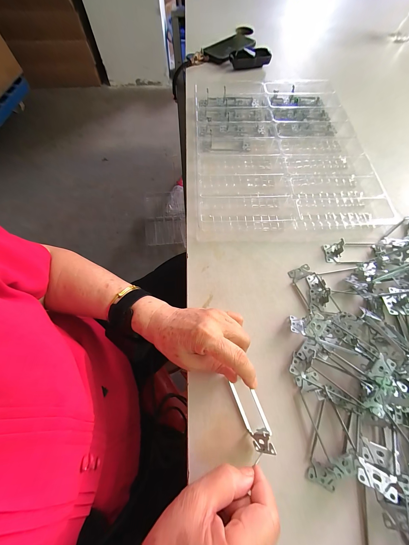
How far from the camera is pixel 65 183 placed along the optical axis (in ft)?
4.683

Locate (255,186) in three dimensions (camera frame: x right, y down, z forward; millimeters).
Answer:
(101, -170, 411)

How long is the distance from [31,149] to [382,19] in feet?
6.486

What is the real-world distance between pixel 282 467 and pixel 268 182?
1.456 ft

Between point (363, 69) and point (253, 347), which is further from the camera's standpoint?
point (363, 69)

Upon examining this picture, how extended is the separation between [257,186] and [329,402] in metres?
0.371

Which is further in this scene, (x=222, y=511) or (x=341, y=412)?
(x=341, y=412)

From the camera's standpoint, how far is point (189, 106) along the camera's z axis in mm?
545

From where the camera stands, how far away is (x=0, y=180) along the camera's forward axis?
133.3 cm

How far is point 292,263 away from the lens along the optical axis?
13.73 inches

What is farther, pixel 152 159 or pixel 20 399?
pixel 152 159

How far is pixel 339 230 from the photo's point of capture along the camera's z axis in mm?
366

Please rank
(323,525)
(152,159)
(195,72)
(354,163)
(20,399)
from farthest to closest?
(152,159)
(195,72)
(354,163)
(323,525)
(20,399)

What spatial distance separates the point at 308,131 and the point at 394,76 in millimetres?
411

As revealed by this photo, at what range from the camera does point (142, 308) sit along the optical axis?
0.278 m

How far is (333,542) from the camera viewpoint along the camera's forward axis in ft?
0.723

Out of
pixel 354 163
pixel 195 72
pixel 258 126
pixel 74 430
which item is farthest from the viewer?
pixel 195 72

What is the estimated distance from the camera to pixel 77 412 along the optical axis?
201mm

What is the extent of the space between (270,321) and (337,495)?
0.200 m

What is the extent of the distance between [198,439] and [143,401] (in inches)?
9.98

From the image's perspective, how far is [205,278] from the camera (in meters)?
0.339

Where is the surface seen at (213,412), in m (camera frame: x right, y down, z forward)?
(0.011, 0.179, 0.265)

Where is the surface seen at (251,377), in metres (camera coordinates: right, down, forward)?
(0.053, 0.118, 0.234)
